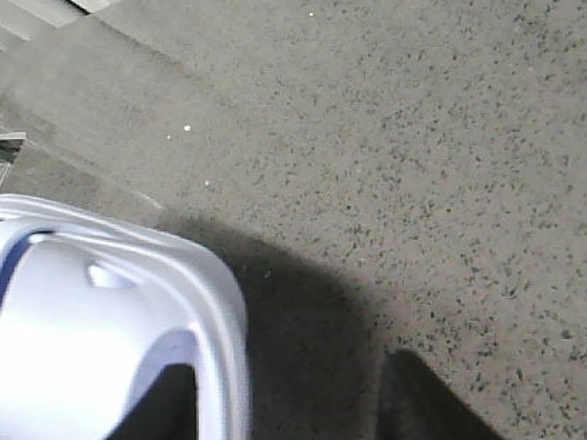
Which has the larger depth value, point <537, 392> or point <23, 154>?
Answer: Point <23, 154>.
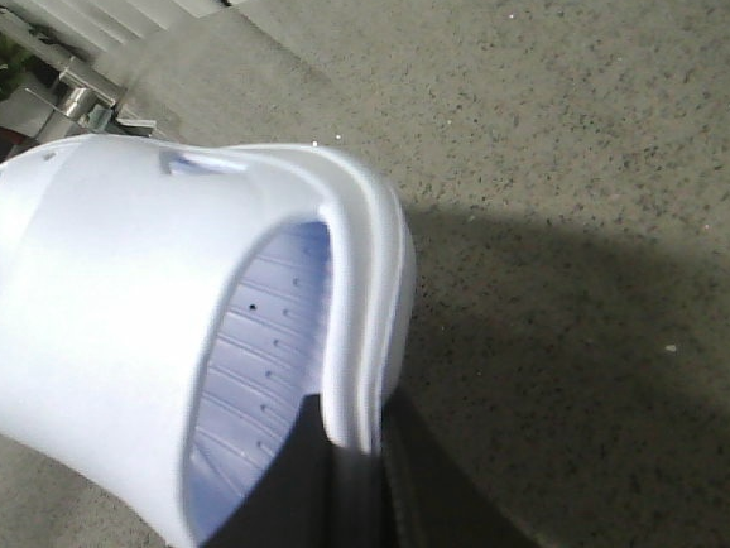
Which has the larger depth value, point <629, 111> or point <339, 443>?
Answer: Point <629, 111>.
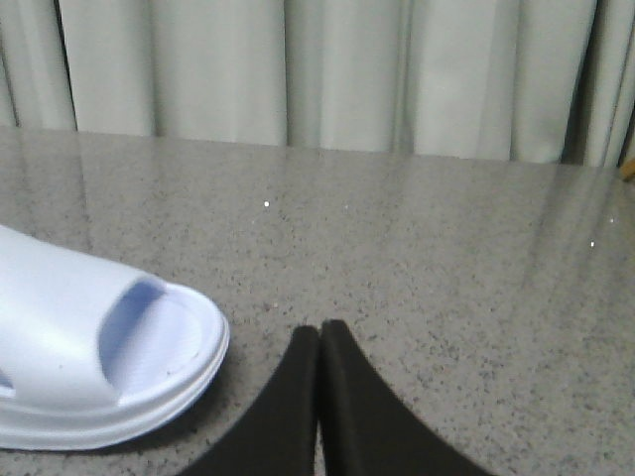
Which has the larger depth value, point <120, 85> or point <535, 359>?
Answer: Point <120, 85>.
